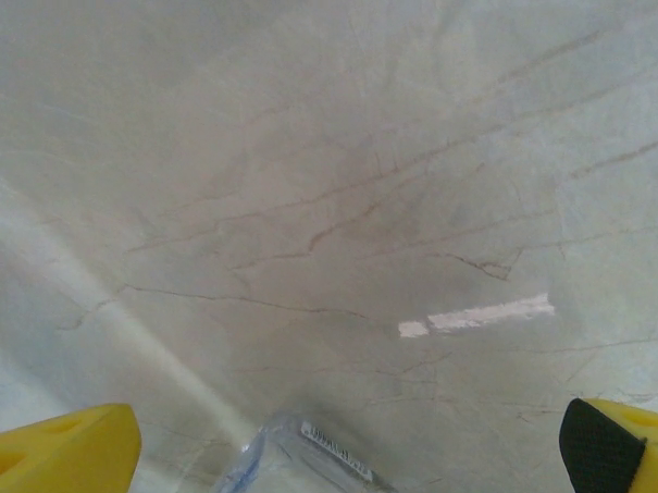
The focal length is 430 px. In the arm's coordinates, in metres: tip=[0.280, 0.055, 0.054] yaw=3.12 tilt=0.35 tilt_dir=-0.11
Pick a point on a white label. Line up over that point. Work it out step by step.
White label: pixel (310, 432)
Where the gripper would land: (400, 316)
Offset right in the image ~ -0.035 m
Offset up in the image ~ -0.061 m
Image right, in the arm's axes = (cos(yaw), sin(yaw)) = (cos(3.12), sin(3.12)) = (-1.000, 0.022)
Image up, in the arm's axes = (-sin(yaw), cos(yaw)) = (-0.022, -1.000)
Move = offset right * image right + offset up * image up = -0.035 * (-1.000, 0.022) + (-0.061) * (-0.022, -1.000) = (0.036, 0.060) m
Goal = tip + move = (0.280, 0.055) + (0.036, 0.060) = (0.316, 0.115) m
Length of the move = sqrt(0.036**2 + 0.060**2) = 0.070 m
Lined up before the move (within 0.02 m)? 0.070 >= 0.02, so no
